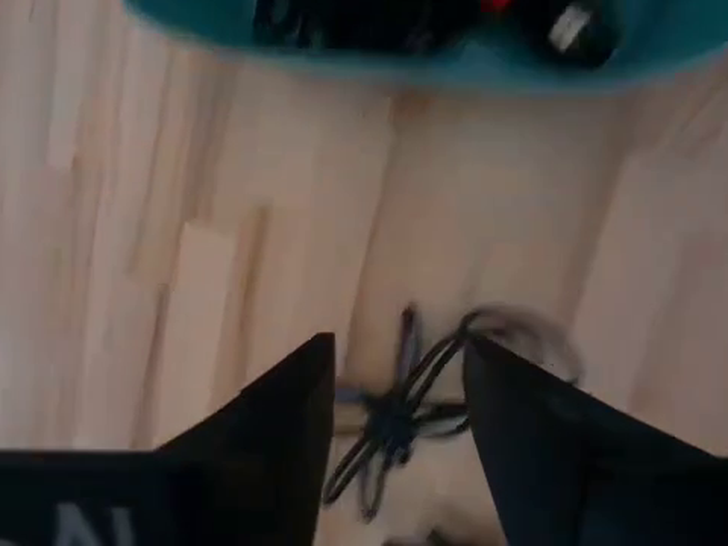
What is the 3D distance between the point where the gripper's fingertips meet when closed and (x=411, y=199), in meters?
0.226

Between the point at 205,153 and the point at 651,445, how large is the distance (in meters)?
0.337

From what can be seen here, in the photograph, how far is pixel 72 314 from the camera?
1.252 ft

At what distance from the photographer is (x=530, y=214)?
0.311 m

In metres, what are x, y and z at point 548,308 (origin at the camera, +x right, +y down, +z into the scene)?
(0.119, 0.023, 0.316)

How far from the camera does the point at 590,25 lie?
0.266 metres

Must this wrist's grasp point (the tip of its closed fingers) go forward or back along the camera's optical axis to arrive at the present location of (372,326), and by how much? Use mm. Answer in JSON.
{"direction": "forward", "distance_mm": 229}

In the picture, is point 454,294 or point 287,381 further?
point 454,294

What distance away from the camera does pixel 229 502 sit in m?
0.042

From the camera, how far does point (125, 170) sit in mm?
358

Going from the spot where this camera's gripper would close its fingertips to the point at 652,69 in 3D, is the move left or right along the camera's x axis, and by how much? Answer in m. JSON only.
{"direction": "right", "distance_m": 0.106}

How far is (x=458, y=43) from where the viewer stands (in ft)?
0.951

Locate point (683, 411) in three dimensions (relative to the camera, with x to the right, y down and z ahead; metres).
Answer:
(0.203, 0.088, 0.310)

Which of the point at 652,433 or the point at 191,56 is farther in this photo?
the point at 191,56

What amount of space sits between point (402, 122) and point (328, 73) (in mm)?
59

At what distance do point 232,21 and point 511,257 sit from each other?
228 millimetres

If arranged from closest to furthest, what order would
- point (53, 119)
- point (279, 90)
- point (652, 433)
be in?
1. point (652, 433)
2. point (279, 90)
3. point (53, 119)

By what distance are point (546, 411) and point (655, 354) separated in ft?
0.943

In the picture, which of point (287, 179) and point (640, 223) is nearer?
point (640, 223)

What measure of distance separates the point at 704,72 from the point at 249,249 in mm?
303

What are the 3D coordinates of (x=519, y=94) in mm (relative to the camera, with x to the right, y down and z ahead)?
(96, -110, 303)

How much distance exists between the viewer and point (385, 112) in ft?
1.048

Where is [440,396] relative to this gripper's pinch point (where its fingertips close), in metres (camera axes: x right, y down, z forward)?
(0.043, 0.065, 0.227)

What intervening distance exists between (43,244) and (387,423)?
0.297 meters

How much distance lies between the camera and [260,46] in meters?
0.309

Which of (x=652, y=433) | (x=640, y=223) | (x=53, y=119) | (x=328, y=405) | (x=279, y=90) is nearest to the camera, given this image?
(x=652, y=433)

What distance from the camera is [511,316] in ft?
1.053
